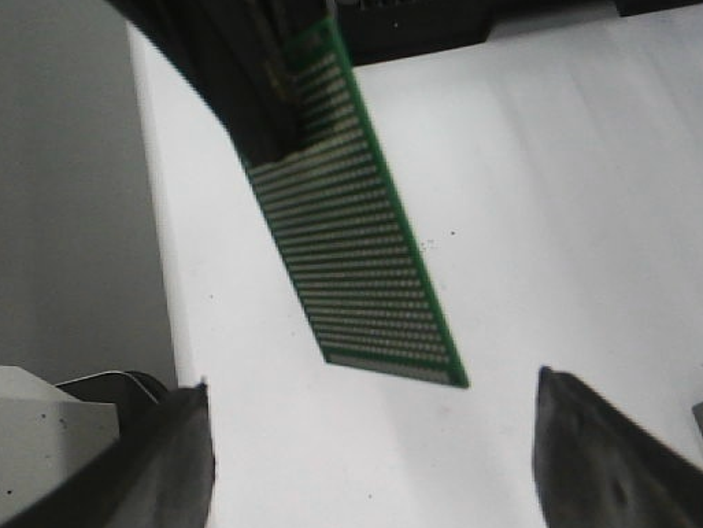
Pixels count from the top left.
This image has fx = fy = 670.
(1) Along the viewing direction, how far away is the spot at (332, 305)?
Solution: 17.0 cm
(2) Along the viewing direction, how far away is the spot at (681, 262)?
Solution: 30.5 cm
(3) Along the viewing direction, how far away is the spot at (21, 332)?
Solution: 117.1 cm
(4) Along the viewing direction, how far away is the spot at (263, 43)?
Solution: 13.6 cm
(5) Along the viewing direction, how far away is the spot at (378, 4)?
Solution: 34.4 cm
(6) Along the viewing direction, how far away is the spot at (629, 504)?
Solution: 8.0 cm
